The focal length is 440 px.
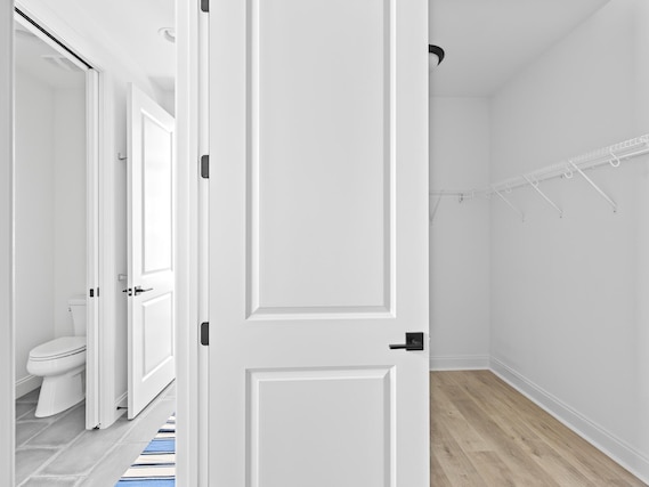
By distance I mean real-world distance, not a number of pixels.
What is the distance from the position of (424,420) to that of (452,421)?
170 centimetres

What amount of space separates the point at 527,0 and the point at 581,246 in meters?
1.55

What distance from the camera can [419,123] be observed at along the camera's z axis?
153 cm

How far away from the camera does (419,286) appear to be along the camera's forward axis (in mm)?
1529

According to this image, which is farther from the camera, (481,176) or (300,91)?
(481,176)

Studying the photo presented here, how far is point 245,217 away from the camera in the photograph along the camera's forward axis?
1490 millimetres

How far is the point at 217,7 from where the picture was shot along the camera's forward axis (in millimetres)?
1484

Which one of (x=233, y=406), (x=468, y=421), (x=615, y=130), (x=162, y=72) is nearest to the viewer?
(x=233, y=406)

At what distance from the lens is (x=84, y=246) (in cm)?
386

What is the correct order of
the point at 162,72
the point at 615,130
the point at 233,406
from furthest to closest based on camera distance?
the point at 162,72 → the point at 615,130 → the point at 233,406

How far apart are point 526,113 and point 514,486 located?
2.74 meters

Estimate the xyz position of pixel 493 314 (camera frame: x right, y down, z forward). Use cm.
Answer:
(163, 68, 420)

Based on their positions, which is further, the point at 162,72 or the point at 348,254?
the point at 162,72

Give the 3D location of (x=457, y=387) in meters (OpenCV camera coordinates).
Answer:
(1.14, 1.23, 3.74)

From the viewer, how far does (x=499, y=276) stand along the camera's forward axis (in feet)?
13.4

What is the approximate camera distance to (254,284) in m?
1.50

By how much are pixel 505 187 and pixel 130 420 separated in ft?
11.3

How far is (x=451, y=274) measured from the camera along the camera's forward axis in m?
4.29

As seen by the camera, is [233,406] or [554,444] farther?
[554,444]

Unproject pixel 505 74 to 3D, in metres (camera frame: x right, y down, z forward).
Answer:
(1.53, -1.42, 3.68)

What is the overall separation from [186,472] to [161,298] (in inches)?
88.1

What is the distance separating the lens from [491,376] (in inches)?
158

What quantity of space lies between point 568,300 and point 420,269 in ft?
6.56
